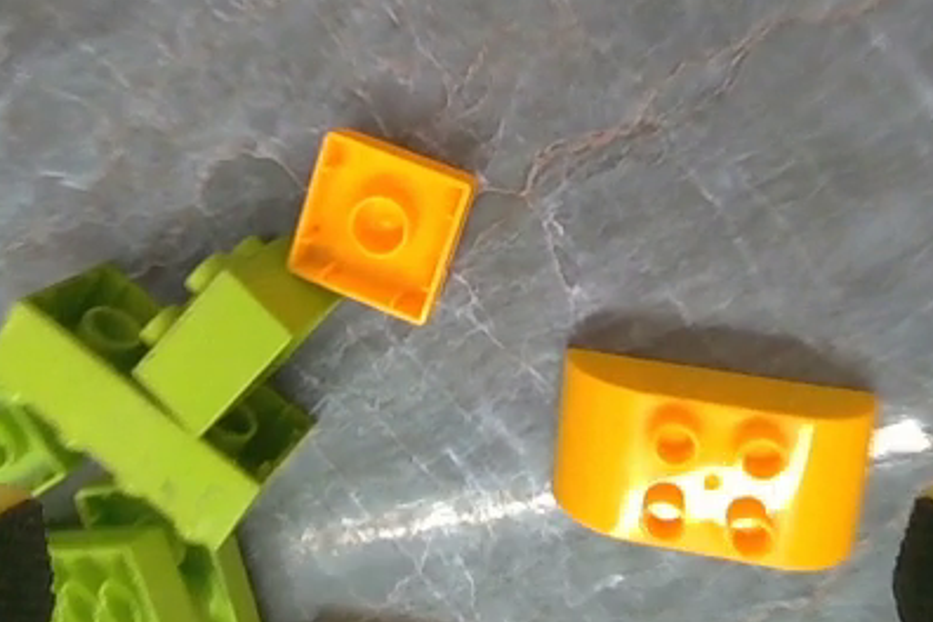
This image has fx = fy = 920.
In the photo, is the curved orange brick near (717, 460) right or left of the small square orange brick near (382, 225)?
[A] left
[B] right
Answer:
[B]
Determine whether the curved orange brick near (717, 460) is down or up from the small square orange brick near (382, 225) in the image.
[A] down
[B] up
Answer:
[A]
